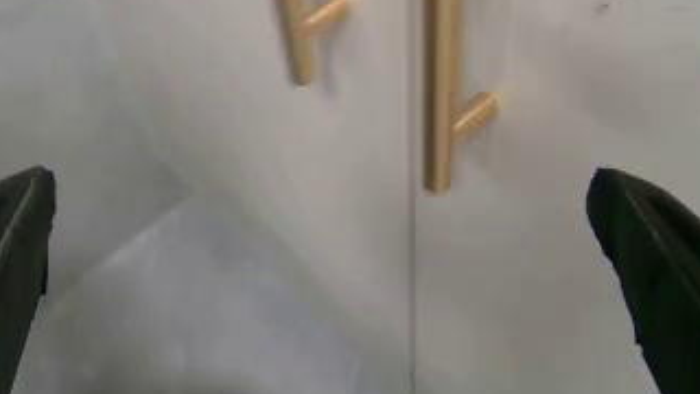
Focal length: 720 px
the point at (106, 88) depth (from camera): 30.0in
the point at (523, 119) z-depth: 10.5in
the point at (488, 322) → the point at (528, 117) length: 7.2in
